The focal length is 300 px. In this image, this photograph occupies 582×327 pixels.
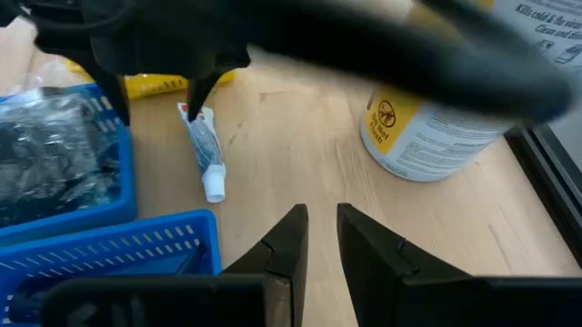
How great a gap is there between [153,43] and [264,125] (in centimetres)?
18.2

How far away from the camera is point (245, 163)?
0.908 ft

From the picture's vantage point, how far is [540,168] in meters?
0.277

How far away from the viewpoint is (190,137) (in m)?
0.276

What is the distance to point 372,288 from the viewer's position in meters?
0.072

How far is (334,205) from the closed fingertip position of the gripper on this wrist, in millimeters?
157

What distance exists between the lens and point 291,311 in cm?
6.0

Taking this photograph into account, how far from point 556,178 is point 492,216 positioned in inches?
2.69

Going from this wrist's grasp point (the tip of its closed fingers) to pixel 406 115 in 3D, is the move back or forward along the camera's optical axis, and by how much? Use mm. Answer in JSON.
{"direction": "forward", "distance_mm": 111}

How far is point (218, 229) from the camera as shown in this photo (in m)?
0.245

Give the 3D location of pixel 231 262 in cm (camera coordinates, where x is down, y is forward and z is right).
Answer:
(7.6, 23.3, -4.8)

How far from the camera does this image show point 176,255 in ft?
0.741

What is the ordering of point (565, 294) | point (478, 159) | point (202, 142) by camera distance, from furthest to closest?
point (478, 159), point (202, 142), point (565, 294)

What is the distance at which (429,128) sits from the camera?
21.3 cm

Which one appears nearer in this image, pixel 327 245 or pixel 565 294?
pixel 565 294

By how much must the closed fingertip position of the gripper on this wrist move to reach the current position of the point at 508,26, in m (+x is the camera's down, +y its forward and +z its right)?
(-0.085, 0.030, 0.093)

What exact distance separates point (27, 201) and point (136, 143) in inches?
3.80

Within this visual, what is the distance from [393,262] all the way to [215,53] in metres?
0.111

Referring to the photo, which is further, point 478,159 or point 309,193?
point 478,159

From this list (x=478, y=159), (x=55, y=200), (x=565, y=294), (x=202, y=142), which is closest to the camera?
(x=565, y=294)

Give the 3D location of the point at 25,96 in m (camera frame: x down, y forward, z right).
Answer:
(-0.050, 0.211, -0.193)

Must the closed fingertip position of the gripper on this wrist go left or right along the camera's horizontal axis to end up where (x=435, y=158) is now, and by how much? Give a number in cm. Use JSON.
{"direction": "right", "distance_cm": 10.5}

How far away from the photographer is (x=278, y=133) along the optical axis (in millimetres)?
295

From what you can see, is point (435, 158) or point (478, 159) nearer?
point (435, 158)

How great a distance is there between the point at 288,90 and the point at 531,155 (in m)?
0.251

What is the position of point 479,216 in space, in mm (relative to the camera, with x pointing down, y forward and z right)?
(46, 267, 172)

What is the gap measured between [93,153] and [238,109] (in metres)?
0.139
